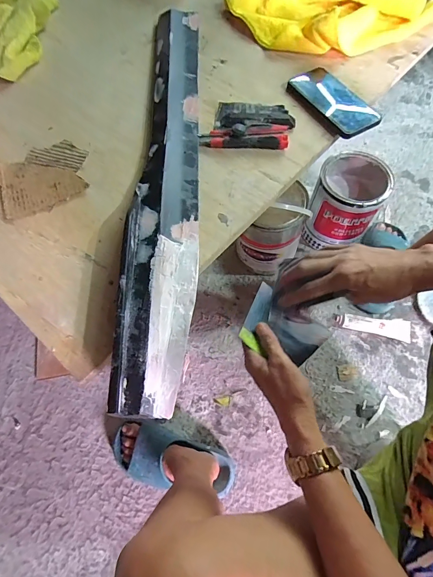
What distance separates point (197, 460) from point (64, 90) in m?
0.73

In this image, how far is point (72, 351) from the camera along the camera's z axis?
379 millimetres

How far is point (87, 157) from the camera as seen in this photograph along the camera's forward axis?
51.8cm

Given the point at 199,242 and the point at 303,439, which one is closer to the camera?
the point at 303,439

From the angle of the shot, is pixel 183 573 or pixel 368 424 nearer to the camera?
pixel 183 573

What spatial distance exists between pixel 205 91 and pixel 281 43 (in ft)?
0.63

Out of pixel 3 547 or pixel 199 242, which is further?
pixel 3 547

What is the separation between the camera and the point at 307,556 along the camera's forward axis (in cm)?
29.6

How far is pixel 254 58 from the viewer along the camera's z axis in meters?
0.64

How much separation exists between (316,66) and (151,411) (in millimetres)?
662

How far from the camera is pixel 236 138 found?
1.697 ft

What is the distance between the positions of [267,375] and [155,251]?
8.10 inches

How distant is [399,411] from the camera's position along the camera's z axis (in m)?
0.73

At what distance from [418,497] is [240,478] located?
1.369ft

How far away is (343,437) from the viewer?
2.340 ft

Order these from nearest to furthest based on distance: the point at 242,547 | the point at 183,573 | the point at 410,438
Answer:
the point at 183,573
the point at 242,547
the point at 410,438

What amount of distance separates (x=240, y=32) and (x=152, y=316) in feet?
2.09

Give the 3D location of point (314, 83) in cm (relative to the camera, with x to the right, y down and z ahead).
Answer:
(16.9, -35.4, 56.9)

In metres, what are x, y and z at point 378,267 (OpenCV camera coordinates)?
(0.183, -0.023, 0.370)

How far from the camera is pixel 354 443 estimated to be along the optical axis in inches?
27.81

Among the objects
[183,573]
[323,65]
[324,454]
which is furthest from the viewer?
[323,65]

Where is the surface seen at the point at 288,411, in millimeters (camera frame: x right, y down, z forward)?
(78, 136, 352)

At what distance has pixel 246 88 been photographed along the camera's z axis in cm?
58.4
